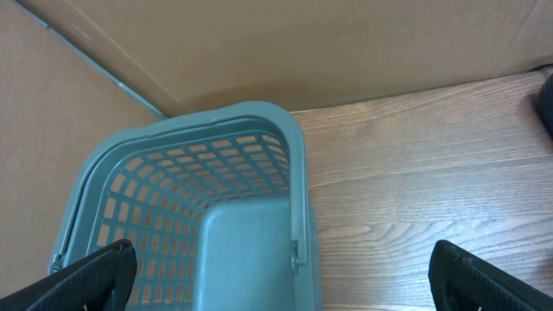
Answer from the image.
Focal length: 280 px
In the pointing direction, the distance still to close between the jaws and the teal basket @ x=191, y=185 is 344 mm.
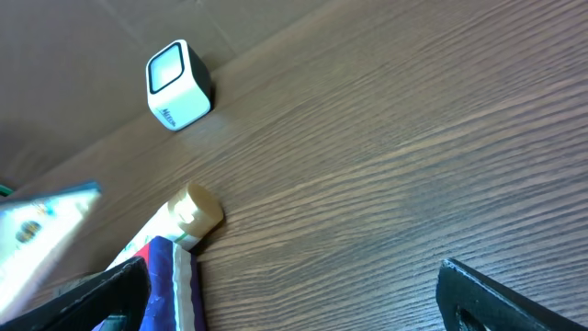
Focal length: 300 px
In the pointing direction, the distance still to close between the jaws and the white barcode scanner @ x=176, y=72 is 408 mm.
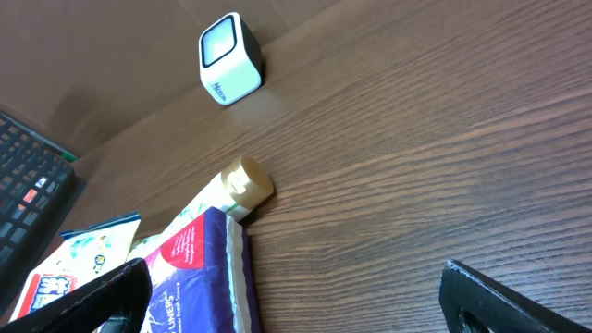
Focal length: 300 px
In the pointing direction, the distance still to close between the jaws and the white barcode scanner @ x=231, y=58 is 390 mm.
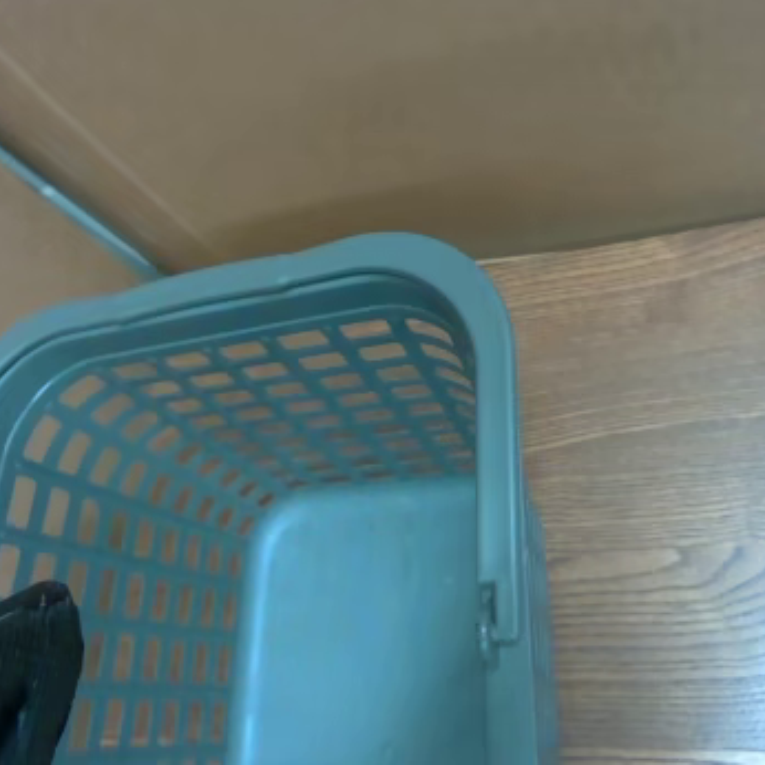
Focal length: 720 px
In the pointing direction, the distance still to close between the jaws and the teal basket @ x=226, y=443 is 347 mm.
